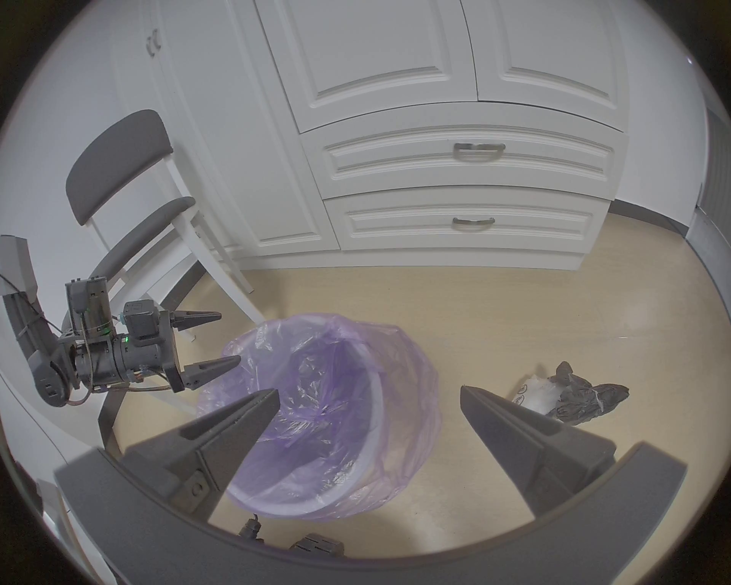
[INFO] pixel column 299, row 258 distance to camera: 0.728 m
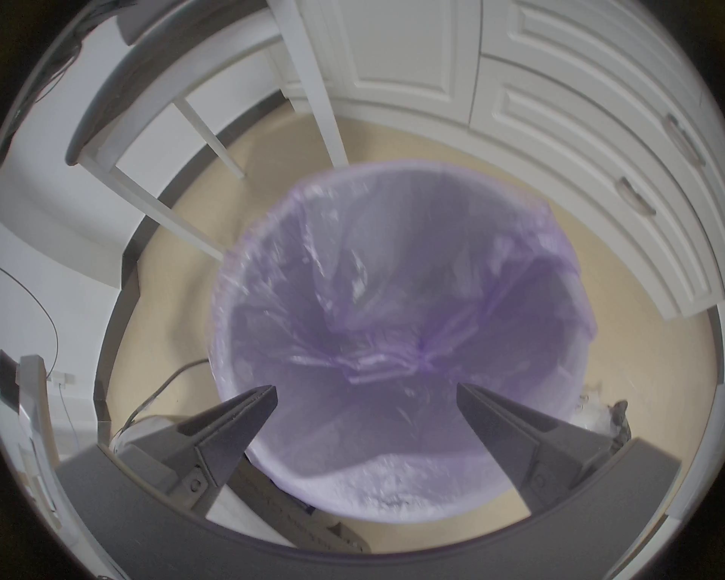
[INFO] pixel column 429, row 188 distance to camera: 0.123 m
